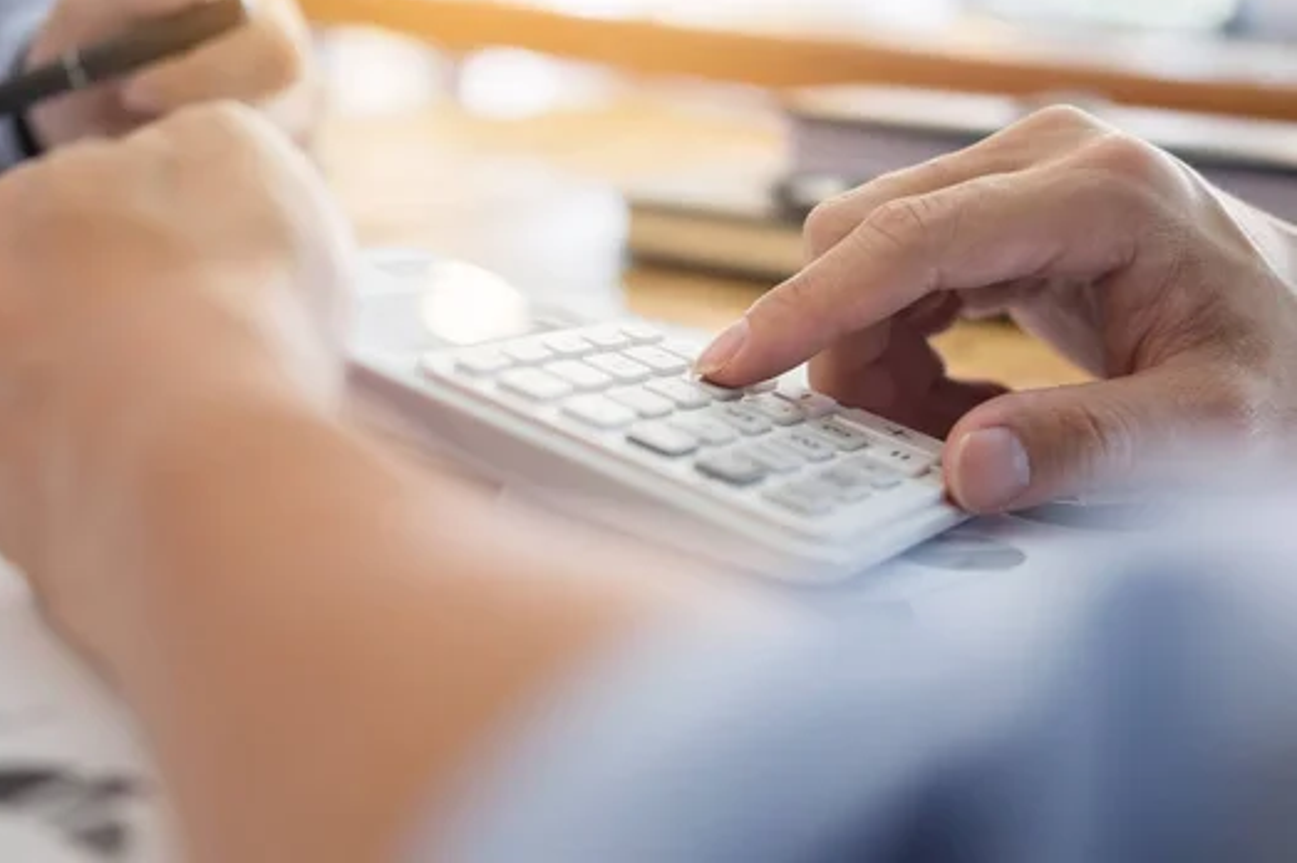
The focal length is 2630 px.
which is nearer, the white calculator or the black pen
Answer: white calculator
